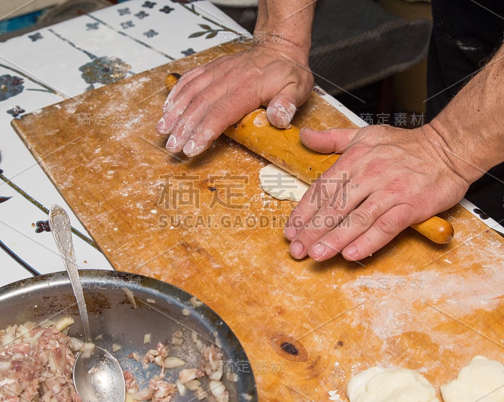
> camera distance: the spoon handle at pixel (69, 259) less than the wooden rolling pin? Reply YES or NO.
YES.
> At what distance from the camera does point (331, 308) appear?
782 millimetres.
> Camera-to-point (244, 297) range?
793 millimetres.
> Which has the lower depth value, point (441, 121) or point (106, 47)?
Point (441, 121).
